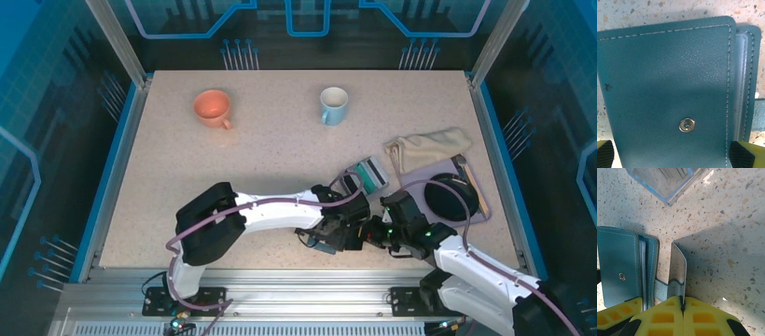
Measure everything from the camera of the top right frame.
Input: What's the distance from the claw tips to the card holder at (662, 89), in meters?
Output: Around 0.041 m, I'd say.
